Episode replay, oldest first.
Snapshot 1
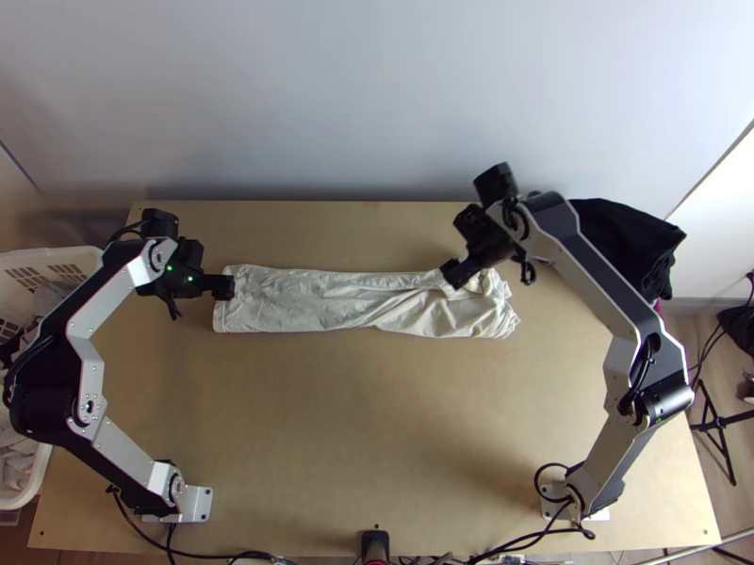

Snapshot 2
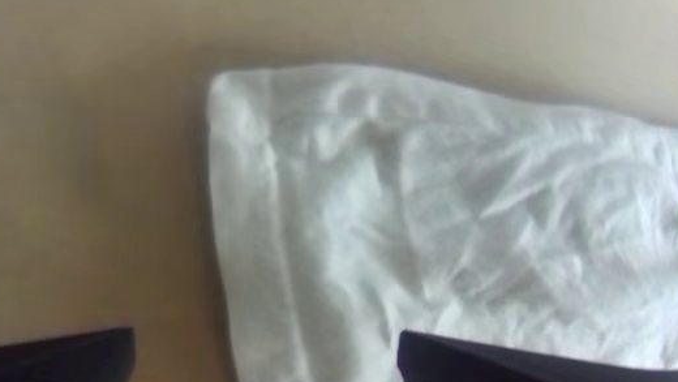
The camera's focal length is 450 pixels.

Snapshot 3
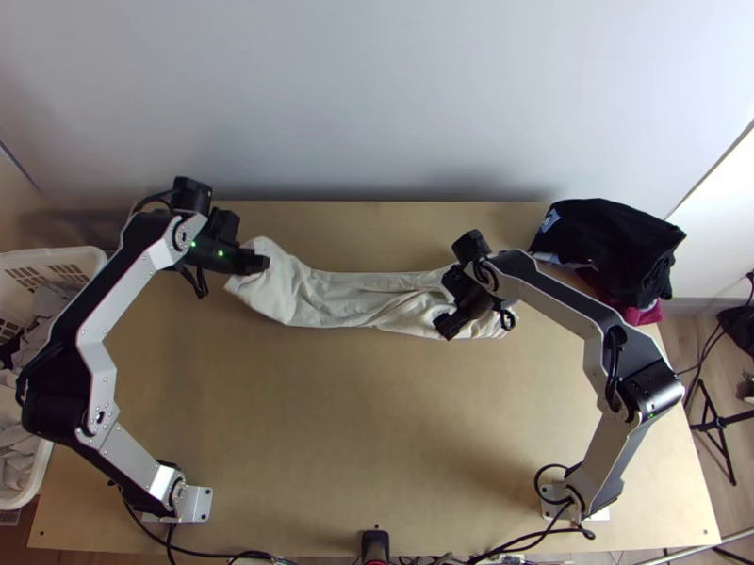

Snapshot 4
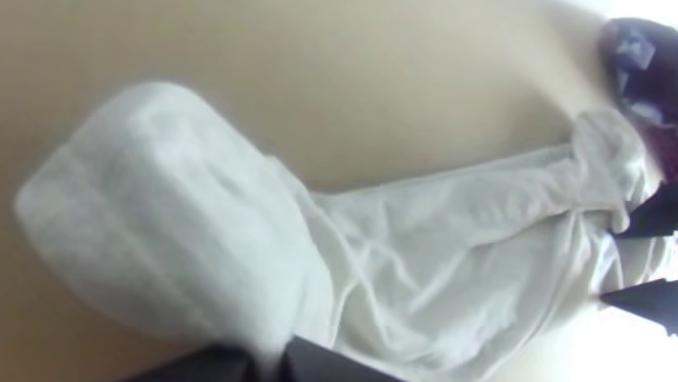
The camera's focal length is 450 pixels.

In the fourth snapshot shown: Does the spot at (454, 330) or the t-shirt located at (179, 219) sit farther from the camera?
The spot at (454, 330).

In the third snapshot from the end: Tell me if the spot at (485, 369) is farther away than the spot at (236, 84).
Nope.

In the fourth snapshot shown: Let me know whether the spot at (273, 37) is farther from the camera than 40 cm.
Nope.

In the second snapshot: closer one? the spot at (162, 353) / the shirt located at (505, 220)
The spot at (162, 353).

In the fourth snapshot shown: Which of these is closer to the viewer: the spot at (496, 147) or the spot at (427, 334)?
The spot at (427, 334).

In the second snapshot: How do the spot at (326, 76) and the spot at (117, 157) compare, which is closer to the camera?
The spot at (117, 157).

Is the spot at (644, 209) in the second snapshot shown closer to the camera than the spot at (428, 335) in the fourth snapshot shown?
Yep.

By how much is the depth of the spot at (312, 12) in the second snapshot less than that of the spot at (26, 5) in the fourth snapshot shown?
4.1 cm.

